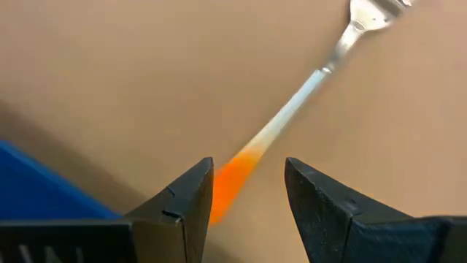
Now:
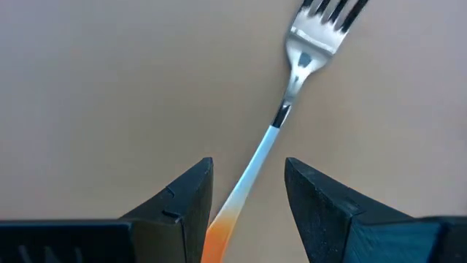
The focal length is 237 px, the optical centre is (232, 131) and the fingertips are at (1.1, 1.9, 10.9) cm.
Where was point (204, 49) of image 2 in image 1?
out of view
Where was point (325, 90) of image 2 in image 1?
[379, 56]
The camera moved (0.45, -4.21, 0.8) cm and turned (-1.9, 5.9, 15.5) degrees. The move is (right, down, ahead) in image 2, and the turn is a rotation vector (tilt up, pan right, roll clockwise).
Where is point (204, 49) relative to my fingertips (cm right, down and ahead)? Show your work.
Match in image 1: out of view, so can't triangulate
Depth ≈ 11.9 cm
Right of the camera = (x - centre x) · depth / focal length = (204 - 232) · 11.9 / 237 = -1.4 cm
Down from the camera = (y - centre y) · depth / focal length = (49 - 131) · 11.9 / 237 = -4.1 cm
Offset = (right, down, depth) - fingertips = (-1.4, -4.1, 11.9) - (1.1, 1.9, 10.9) = (-2.5, -6.0, 1.0) cm
Between the fingers? no
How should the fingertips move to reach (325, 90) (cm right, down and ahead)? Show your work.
Match in image 1: (379, 56)
Lens distortion: small
Without the rotation = (379, 56) rotated by (1.9, -5.9, -15.5) degrees = (324, 19)
Parallax in y = 19 - 90 = -71 px
Pixels from centre = 19 - 131 = -112 px
Depth = (focal length · move down - pixels from centre · move ahead) / parallax = (237 · (-4.21) - (-112) · 0.8) / (-71) = (-997.77 - (-89.6)) / (-71) = -908.17 / (-71) = 12.8 cm
Right of the camera = (x - centre x) · depth / focal length = (325 - 232) · 12.8 / 237 = 5.0 cm
Down from the camera = (y - centre y) · depth / focal length = (90 - 131) · 12.8 / 237 = -2.2 cm
Offset = (right, down, depth) - fingertips = (5.0, -2.2, 12.8) - (1.1, 1.9, 10.9) = (3.9, -4.1, 1.9) cm
Between the fingers? no
